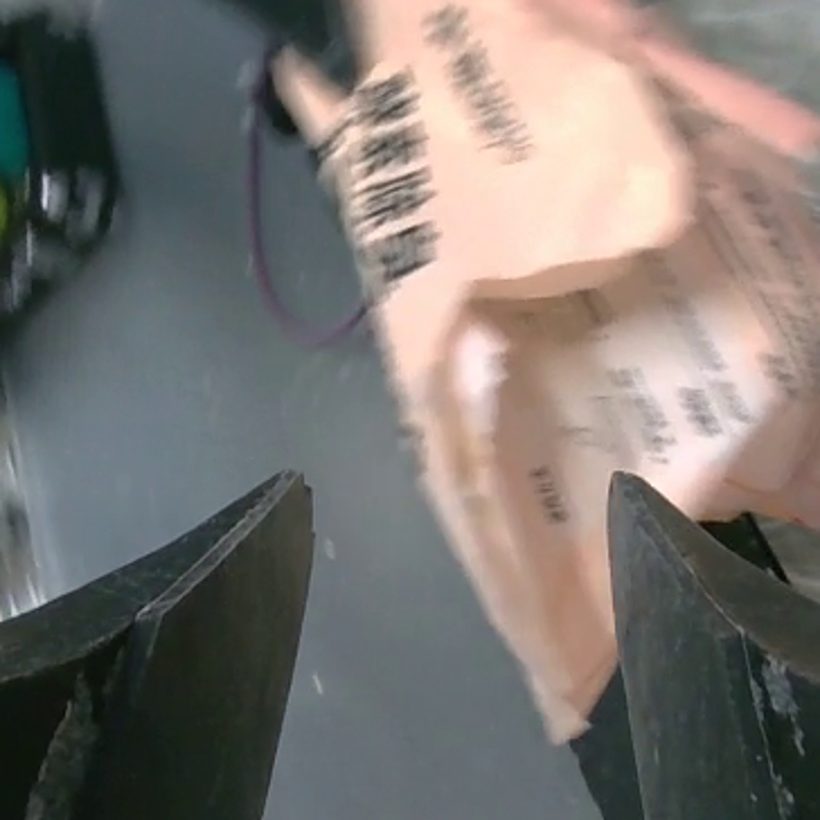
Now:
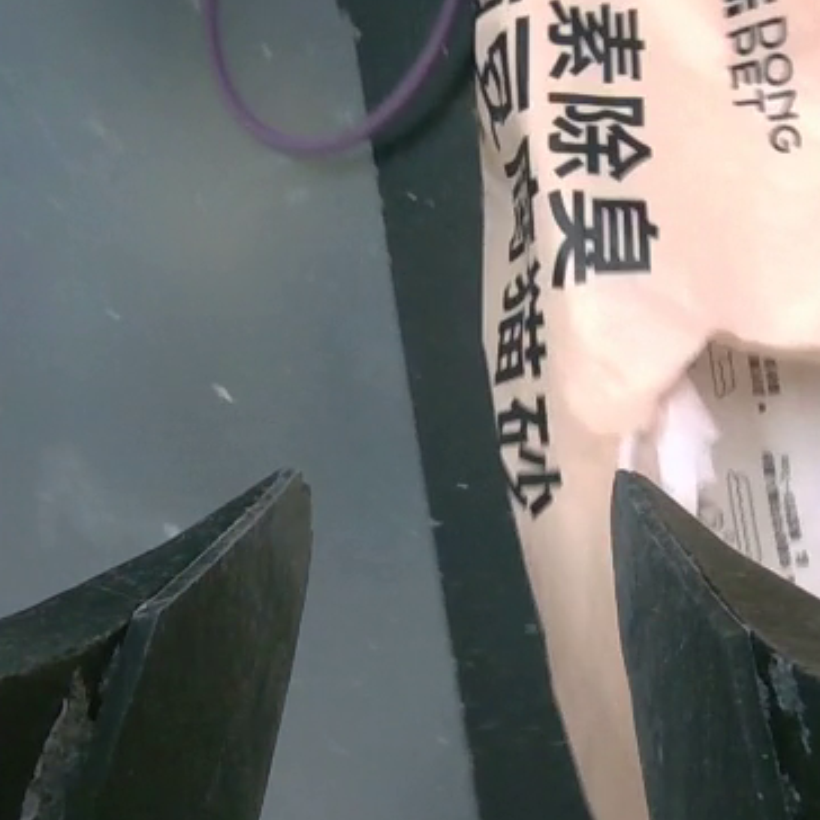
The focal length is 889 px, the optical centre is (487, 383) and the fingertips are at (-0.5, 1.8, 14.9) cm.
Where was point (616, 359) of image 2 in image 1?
[415, 327]
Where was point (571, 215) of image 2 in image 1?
[386, 250]
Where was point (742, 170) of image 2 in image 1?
[497, 181]
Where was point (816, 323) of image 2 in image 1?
[555, 250]
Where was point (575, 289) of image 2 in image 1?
[389, 295]
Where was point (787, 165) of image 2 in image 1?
[527, 166]
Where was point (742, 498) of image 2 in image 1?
[612, 413]
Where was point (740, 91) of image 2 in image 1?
[492, 137]
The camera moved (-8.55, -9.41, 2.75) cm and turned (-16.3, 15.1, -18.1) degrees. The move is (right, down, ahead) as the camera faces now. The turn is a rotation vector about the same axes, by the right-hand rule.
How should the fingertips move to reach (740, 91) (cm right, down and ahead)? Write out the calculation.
Match in image 1: (492, 137)
Lens distortion: small
With the camera's turn undone = (492, 137) rotated by (16.3, -15.1, 18.1) degrees = (374, -198)
Shift in x = 374 − 740 = -366 px
Pixels from centre = 374 − 487 = -113 px
Depth = (focal length × move right − pixels from centre × move ahead) ÷ shift = (889 × (-8.55) − (-113) × 2.75) ÷ (-366) = (-7600.95 − (-310.75)) ÷ (-366) = -7290.2 ÷ (-366) = 19.9 cm
Right of the camera = (x − centre x) × depth ÷ focal length = (740 − 487) × 19.9 ÷ 889 = 5.7 cm
Down from the camera = (y − centre y) × depth ÷ focal length = (91 − 383) × 19.9 ÷ 889 = -6.5 cm
From the fingertips = (right, down, depth) − fingertips = (5.7, -6.5, 19.9) − (-0.5, 1.8, 14.9) = (6.2, -8.3, 5.0) cm
If I closed now, would that point be between the fingertips? no
